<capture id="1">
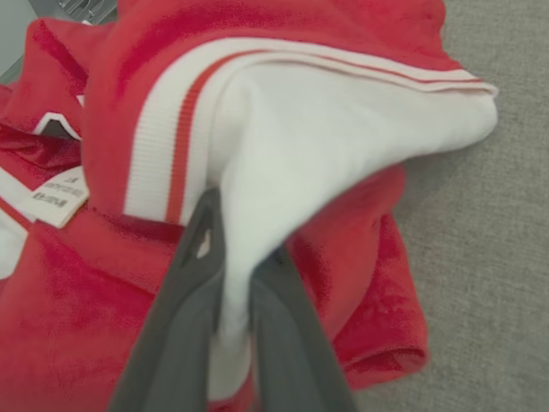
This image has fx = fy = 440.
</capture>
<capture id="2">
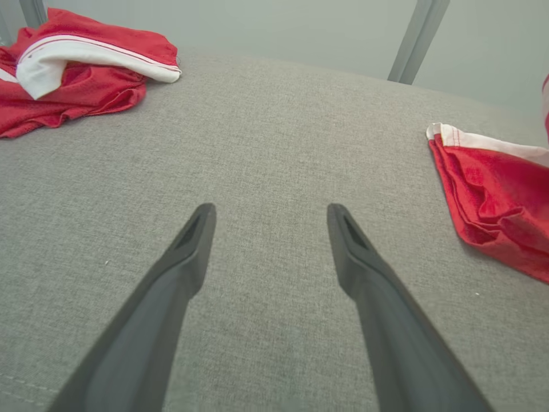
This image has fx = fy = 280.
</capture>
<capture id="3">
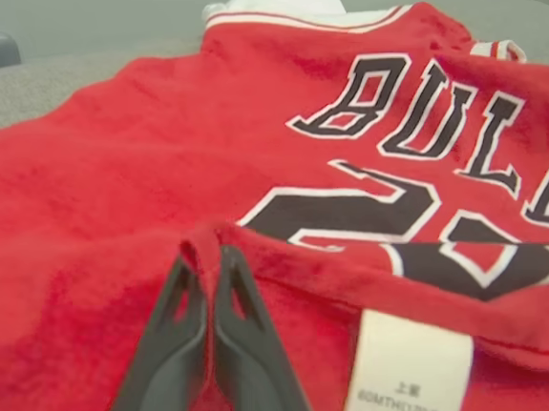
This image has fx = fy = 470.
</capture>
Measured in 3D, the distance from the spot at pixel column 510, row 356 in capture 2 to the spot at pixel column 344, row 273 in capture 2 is 6.0 inches.
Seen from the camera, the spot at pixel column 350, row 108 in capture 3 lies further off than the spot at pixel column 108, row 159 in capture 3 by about 2.8 inches.
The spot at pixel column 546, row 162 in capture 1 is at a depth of 6.3 inches.
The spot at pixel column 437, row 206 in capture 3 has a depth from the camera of 6.9 inches.
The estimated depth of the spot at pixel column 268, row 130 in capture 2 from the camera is 10.4 inches.
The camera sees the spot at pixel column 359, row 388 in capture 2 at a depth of 5.7 inches.
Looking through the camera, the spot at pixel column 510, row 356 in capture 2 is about 6.3 inches away.
